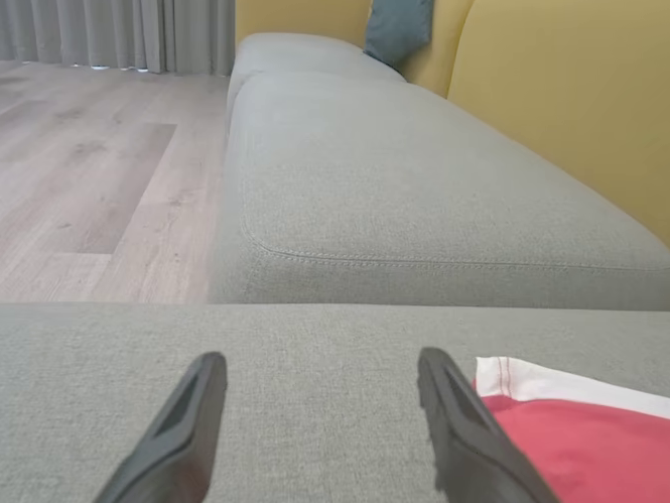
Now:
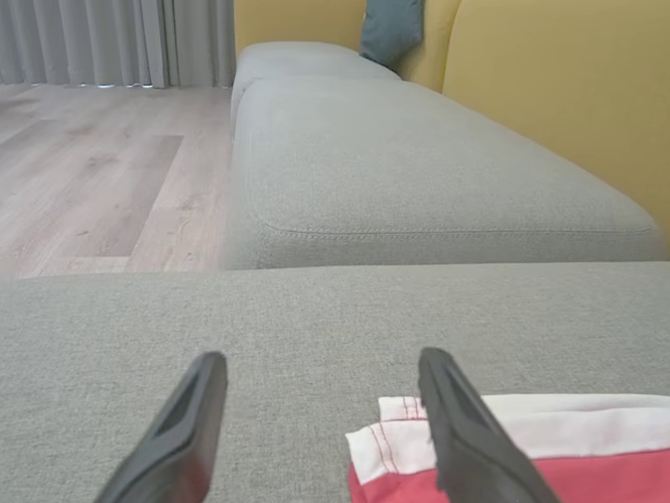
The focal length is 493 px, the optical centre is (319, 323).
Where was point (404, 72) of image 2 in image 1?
[409, 73]
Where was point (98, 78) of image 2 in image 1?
[91, 59]
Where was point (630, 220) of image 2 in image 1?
[651, 256]
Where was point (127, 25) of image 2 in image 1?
[124, 6]
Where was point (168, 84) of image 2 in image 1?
[164, 69]
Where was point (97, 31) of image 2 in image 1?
[92, 10]
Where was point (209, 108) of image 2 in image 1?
[205, 97]
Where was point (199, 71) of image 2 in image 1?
[197, 57]
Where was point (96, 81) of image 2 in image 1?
[89, 62]
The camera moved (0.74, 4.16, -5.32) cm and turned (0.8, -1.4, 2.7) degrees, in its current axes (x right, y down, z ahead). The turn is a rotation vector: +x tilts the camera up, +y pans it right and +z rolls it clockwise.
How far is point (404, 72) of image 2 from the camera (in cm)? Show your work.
Match in image 1: (409, 73)
Lens distortion: small
Without the rotation = (409, 73) rotated by (-0.8, 1.4, -2.7) degrees = (409, 76)
Disparity in x = 409 - 404 = 5 px, too small to triangulate
Depth ≈ 173.4 cm
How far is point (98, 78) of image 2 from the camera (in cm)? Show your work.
Match in image 1: (91, 59)
Lens distortion: small
Without the rotation = (91, 59) rotated by (-0.8, 1.4, -2.7) degrees = (95, 81)
Disparity in x = 95 - 98 = -3 px, too small to triangulate
Depth ≈ 324.0 cm
